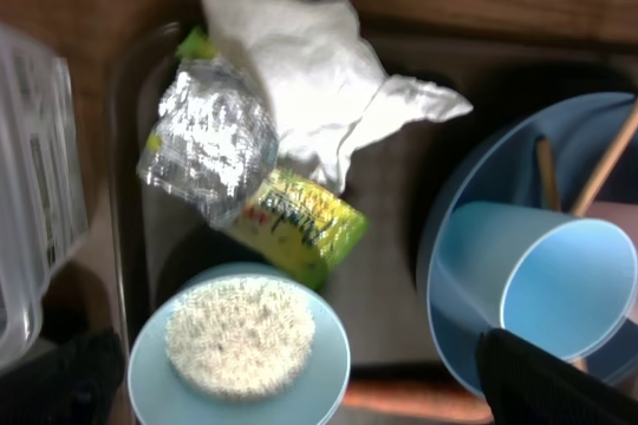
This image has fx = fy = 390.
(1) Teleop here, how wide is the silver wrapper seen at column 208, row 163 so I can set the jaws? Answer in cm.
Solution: 6.5 centimetres
